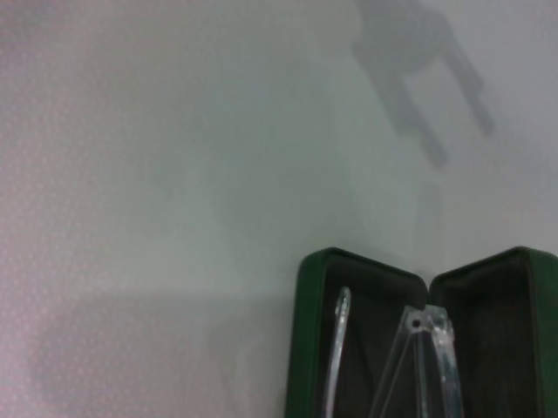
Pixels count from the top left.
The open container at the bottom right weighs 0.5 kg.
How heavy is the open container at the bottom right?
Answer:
The open container weighs 0.5 kg.
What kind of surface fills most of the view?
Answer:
A pale, light-coloured surface
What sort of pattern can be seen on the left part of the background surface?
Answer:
Small pale dots
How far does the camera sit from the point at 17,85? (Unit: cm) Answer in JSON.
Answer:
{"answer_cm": 19.0}
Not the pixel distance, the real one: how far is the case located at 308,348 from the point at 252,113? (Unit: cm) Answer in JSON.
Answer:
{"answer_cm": 10.9}
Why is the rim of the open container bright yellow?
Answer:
The rim isn't yellow; it is dark green.
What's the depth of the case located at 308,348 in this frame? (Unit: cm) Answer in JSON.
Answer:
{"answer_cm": 21.0}
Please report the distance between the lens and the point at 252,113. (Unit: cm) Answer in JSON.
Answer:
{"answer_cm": 24.6}
